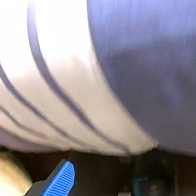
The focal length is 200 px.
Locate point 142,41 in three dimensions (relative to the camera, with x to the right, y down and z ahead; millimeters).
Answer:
(25, -33, 108)

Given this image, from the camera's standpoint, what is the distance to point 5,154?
1.985 ft

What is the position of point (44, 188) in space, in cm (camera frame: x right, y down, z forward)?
(-2.8, 4.2, 8.6)

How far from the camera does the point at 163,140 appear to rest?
19.7 centimetres

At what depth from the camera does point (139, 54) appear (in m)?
0.112

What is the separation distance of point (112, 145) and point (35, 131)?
0.105 metres

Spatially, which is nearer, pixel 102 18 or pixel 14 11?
pixel 102 18

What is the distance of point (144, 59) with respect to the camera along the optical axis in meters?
0.113

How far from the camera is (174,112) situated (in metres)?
0.138

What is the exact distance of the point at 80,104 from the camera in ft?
0.551

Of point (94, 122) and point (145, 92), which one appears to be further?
point (94, 122)

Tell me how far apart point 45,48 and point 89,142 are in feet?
0.486

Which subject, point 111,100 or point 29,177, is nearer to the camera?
point 111,100

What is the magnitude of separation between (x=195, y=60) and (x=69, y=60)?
82mm

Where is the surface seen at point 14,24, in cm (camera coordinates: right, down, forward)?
(-7.2, -5.9, 14.5)

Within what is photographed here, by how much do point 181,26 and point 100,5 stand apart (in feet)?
0.164

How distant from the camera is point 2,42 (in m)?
0.155

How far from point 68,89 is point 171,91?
0.260 ft

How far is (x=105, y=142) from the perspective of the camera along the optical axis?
0.240 m

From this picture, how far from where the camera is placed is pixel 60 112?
7.53 inches

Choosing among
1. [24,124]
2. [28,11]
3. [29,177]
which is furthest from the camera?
[29,177]

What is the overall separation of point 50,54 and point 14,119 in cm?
13.2

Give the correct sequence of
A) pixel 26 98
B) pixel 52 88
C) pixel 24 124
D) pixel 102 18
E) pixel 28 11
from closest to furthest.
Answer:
1. pixel 102 18
2. pixel 28 11
3. pixel 52 88
4. pixel 26 98
5. pixel 24 124
